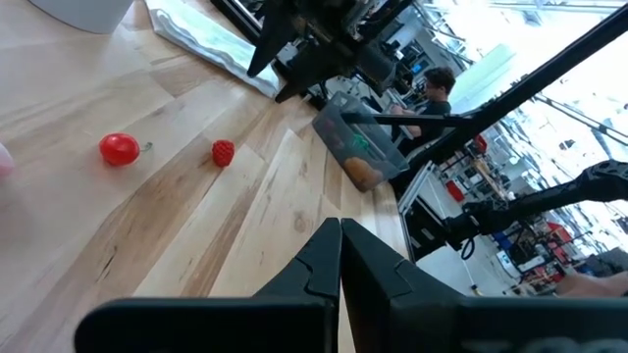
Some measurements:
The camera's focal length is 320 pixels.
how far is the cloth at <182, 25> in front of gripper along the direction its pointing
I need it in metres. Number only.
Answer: 0.385
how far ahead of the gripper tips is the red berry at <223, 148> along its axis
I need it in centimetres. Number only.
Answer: 22.4
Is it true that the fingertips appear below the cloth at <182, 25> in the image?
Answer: yes
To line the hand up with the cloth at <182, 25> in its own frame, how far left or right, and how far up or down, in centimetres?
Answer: left by 19.7 / up by 10.7
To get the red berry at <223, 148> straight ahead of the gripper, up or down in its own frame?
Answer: down
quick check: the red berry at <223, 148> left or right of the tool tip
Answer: left
